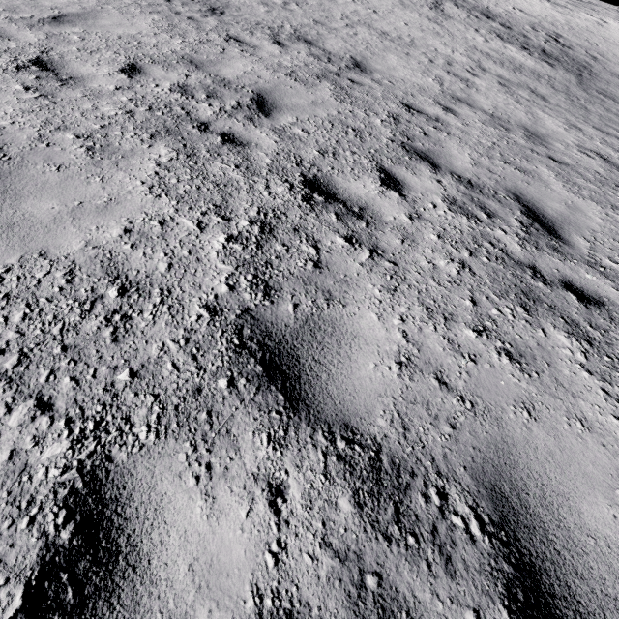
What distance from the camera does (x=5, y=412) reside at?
143 cm

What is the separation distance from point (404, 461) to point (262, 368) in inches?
36.4

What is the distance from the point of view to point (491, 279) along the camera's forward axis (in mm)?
2889

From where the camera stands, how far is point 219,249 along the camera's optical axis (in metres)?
2.43

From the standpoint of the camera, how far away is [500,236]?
3455 mm

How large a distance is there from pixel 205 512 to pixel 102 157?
3.20 meters

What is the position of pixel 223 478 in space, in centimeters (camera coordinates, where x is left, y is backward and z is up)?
(40, -143, -78)

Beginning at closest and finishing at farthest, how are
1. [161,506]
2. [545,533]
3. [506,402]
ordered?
[161,506] < [545,533] < [506,402]

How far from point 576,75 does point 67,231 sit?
17.2 m

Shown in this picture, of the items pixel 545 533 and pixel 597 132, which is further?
pixel 597 132

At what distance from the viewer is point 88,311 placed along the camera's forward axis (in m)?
1.85

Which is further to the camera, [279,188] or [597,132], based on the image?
[597,132]

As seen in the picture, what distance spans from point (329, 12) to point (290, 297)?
41.7 feet

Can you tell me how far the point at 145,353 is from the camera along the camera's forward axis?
1.75 metres

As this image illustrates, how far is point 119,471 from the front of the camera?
137 centimetres

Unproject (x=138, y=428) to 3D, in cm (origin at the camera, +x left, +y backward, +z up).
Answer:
(83, -150, -58)

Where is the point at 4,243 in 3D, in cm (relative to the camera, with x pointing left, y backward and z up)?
(203, -206, 44)

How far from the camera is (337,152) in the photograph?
4035mm

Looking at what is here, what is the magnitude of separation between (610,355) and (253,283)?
2.92 meters

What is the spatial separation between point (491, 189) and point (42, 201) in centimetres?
500

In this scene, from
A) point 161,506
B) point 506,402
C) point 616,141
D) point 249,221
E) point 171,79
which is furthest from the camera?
point 616,141

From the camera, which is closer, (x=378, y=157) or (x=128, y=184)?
(x=128, y=184)

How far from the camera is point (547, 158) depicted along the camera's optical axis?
18.5 feet
